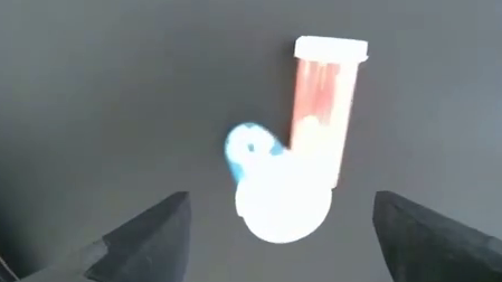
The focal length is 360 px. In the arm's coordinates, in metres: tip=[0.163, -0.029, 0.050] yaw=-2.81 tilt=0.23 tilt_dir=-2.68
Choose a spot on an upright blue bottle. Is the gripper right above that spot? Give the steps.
Upright blue bottle: at (273, 182)
Going straight down, the gripper lands at: (281, 208)
Error right in the picture ≈ -0.003 m
Error up in the picture ≈ 0.010 m
Picture right, in the arm's axes = (cos(yaw), sin(yaw)) = (cos(-2.81), sin(-2.81)) = (-0.946, -0.326)
Picture up, in the arm's axes = (-sin(yaw), cos(yaw)) = (0.326, -0.946)
Move = error right × picture right + error up × picture up = -0.003 × (-0.946, -0.326) + 0.010 × (0.326, -0.946) = (0.006, -0.008) m
Goal = tip + move = (0.163, -0.029) + (0.006, -0.008) = (0.169, -0.037) m
Length of the move = √(0.006² + (-0.008)²) = 0.010 m
Lined up (within 0.02 m)? 0.010 < 0.02, so yes
